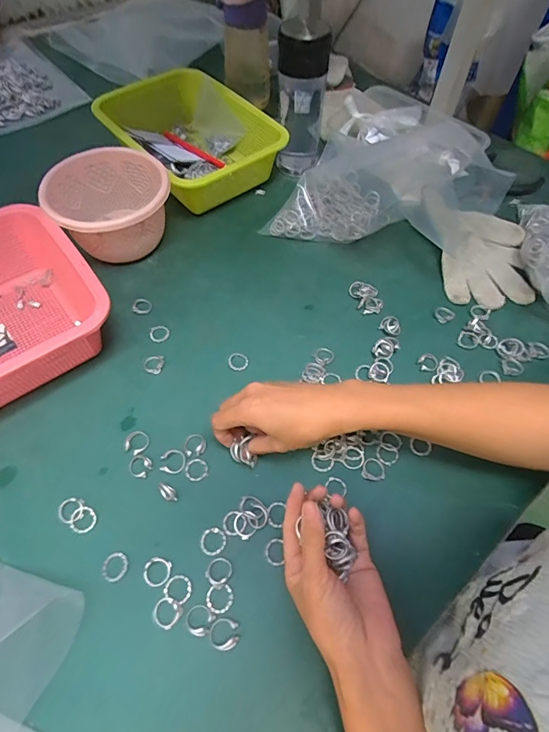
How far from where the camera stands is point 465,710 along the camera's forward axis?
0.203 m

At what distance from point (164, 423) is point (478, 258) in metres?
0.442

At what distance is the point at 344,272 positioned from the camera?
1.745 feet

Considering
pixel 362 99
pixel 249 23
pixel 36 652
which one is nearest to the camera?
pixel 36 652

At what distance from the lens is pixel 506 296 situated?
0.510 meters

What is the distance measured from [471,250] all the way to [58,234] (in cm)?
50.4

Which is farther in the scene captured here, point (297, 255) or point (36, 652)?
point (297, 255)

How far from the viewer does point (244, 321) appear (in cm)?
49.6

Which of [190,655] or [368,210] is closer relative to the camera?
[190,655]

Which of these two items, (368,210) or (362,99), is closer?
(368,210)

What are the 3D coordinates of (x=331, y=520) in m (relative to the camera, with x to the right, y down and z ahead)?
(0.045, 0.123, 0.324)

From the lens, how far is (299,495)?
0.325 metres

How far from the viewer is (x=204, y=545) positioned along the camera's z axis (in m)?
0.361

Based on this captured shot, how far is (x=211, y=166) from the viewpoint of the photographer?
2.078 feet

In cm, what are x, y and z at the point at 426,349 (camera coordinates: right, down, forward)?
(17.5, -1.9, 46.9)

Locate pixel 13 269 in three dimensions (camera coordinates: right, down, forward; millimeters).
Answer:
(-327, -121, 513)

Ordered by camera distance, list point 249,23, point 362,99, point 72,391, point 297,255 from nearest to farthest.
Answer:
point 72,391 → point 297,255 → point 249,23 → point 362,99

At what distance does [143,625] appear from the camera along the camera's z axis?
1.072ft

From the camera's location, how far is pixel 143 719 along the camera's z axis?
30.1cm

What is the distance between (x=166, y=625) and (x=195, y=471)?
12.6 centimetres

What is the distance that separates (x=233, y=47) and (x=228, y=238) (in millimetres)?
386

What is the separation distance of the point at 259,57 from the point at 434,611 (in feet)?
2.712

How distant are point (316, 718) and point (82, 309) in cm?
46.1
